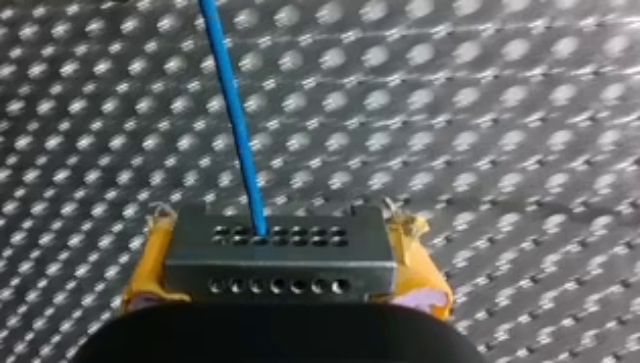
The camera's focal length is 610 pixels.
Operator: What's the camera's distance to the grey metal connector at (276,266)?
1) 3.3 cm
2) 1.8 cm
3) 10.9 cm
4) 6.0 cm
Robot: 3
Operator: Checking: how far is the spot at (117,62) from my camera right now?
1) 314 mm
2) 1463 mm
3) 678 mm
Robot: 1
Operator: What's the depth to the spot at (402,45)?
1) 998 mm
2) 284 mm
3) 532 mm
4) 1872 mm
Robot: 2
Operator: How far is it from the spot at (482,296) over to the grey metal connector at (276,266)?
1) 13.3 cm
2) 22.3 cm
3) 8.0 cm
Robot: 2
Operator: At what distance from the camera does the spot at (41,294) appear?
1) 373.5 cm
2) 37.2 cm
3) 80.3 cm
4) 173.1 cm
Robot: 2
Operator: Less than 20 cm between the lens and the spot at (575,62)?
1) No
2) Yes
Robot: 1
